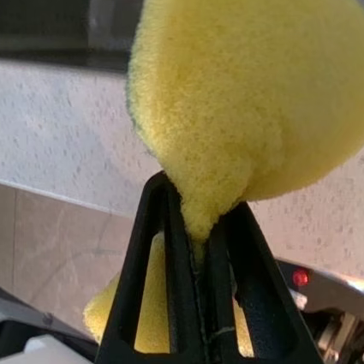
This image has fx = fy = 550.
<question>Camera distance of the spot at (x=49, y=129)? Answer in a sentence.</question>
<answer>As far as I can tell, the spot at (x=49, y=129) is 43.8 cm from the camera.</answer>
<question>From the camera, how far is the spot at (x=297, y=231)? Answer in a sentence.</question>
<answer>The spot at (x=297, y=231) has a depth from the camera of 35.5 cm.</answer>
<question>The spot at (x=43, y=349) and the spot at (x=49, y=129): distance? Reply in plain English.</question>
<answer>Straight-line distance, the spot at (x=43, y=349) to the spot at (x=49, y=129): 18.8 cm.</answer>
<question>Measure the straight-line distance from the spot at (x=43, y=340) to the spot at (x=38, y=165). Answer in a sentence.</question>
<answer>The distance from the spot at (x=43, y=340) to the spot at (x=38, y=165) is 16.0 cm.</answer>
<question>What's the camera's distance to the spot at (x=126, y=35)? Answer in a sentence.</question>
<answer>The image puts the spot at (x=126, y=35) at a depth of 63.6 cm.</answer>
